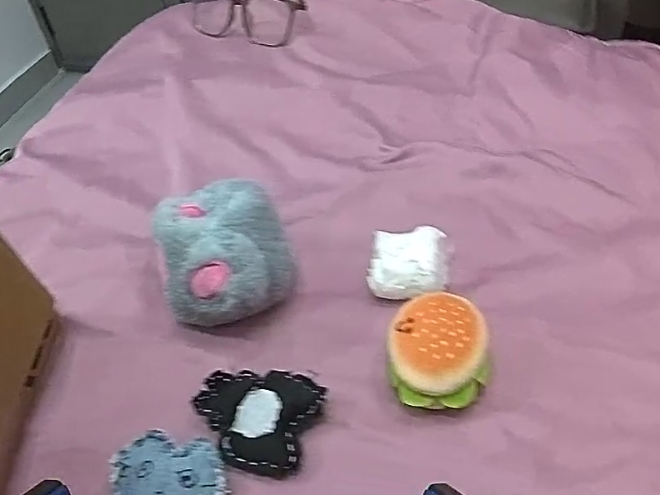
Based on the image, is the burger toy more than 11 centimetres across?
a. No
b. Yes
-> a. No
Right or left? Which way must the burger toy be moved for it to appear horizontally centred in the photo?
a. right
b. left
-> b. left
